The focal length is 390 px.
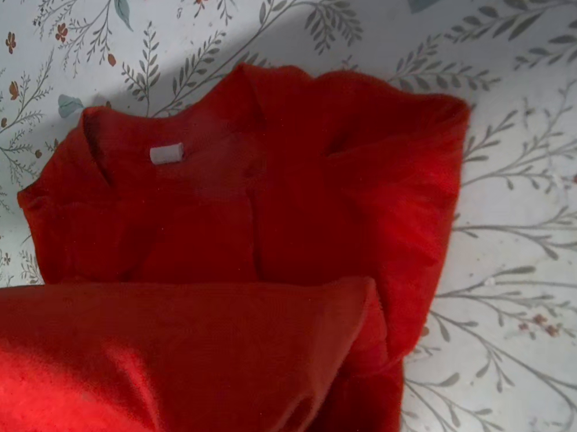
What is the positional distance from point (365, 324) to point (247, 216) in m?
0.080

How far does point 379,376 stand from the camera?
206 millimetres

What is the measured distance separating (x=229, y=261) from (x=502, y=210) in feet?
0.424

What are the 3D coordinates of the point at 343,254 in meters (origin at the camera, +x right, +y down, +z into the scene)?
(0.025, 0.018, 0.204)

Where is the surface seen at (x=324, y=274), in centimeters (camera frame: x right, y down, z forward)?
(1.6, 2.8, 20.6)

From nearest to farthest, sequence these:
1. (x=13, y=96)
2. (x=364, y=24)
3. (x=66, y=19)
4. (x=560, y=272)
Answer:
(x=560, y=272) → (x=364, y=24) → (x=66, y=19) → (x=13, y=96)

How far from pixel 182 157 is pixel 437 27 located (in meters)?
0.146

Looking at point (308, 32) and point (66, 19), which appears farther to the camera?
point (66, 19)

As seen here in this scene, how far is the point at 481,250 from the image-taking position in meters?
0.199

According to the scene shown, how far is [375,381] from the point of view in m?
0.206

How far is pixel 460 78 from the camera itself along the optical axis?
20.0cm

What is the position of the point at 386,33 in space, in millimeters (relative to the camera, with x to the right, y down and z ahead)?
(43, -81, 210)

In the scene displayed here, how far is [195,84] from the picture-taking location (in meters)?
0.249

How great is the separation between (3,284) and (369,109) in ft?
1.244

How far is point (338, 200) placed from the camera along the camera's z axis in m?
0.203

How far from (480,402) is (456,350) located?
2.4 centimetres

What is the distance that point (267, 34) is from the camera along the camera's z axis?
0.758 feet

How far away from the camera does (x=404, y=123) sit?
196 millimetres

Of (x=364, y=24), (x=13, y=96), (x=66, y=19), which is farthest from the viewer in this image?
(x=13, y=96)

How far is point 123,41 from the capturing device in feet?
0.885

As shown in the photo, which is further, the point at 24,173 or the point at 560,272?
the point at 24,173

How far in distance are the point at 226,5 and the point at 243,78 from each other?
0.051 m

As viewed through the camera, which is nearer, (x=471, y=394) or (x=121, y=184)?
(x=471, y=394)
